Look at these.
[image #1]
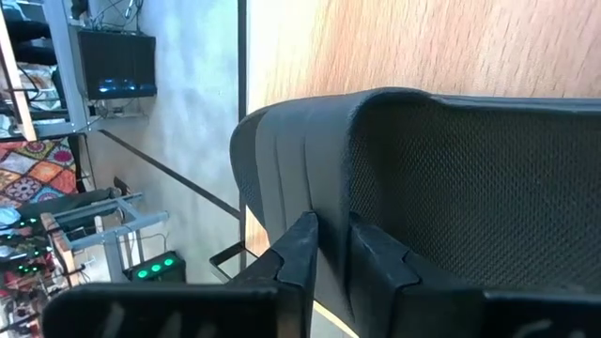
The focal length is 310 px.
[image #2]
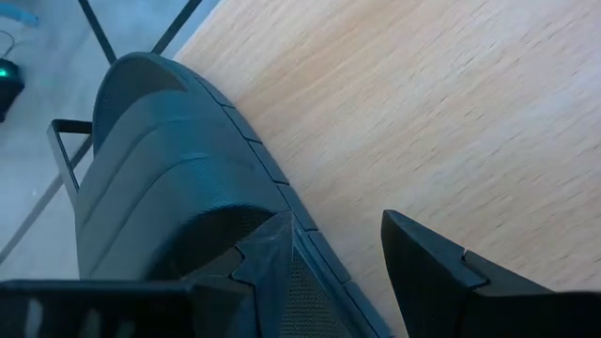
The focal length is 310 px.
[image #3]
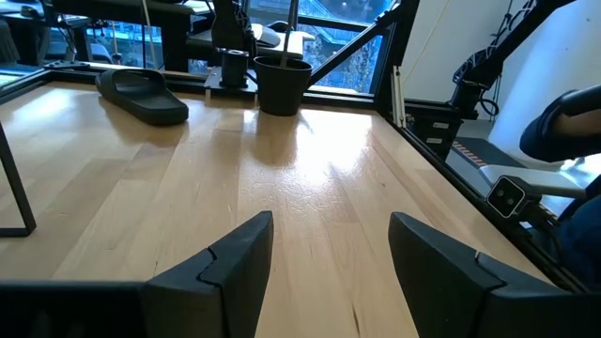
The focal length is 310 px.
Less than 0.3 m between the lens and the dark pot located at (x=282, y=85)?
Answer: Nope.
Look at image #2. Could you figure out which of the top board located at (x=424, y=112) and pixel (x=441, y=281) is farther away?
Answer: The top board located at (x=424, y=112).
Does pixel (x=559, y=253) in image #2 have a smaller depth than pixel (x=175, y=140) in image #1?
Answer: Yep.
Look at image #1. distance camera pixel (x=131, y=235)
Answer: About 2.65 m.
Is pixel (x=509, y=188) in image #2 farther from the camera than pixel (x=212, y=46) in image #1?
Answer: Nope.
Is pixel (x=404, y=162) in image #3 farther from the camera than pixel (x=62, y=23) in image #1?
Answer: Nope.
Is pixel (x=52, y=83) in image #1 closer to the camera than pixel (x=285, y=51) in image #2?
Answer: Nope.
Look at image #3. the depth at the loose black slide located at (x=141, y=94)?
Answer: About 0.56 m.
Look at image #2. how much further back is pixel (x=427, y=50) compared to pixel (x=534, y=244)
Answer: About 0.03 m.
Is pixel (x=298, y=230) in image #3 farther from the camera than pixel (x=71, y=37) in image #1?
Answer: Nope.
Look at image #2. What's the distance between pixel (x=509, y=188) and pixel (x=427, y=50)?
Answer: About 0.12 m.
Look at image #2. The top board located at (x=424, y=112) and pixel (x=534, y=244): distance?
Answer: About 0.13 m.
